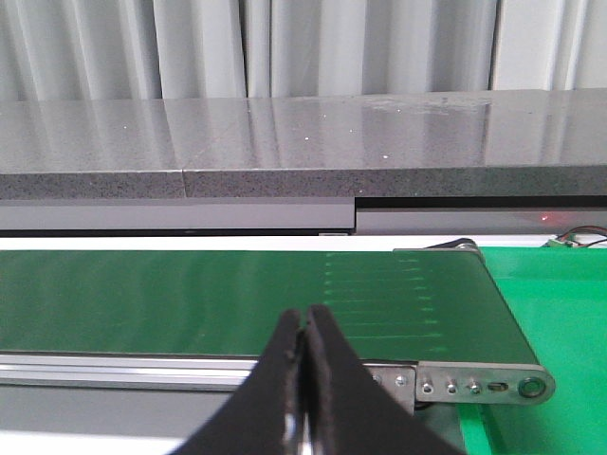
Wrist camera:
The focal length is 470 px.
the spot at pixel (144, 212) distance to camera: 63.9 cm.
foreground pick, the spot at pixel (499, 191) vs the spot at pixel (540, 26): The spot at pixel (499, 191).
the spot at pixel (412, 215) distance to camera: 61.4 cm.
